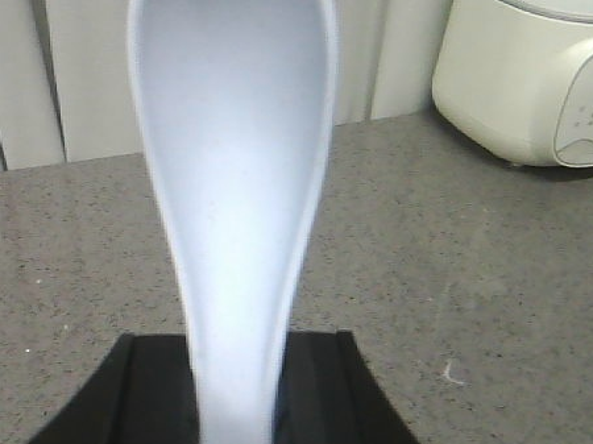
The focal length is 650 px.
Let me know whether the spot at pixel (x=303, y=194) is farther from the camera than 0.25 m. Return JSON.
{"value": false}
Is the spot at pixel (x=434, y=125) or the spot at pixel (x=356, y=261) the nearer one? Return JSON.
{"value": "spot at pixel (x=356, y=261)"}
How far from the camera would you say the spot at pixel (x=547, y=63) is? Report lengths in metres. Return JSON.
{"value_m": 0.621}
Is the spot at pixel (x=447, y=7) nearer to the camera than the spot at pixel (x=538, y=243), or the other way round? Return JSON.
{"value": "spot at pixel (x=538, y=243)"}
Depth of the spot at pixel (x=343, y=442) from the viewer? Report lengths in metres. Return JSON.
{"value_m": 0.088}
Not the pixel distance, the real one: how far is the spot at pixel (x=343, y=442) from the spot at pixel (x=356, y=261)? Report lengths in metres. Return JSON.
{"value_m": 0.490}
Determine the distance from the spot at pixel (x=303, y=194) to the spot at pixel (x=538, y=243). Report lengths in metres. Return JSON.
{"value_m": 0.544}
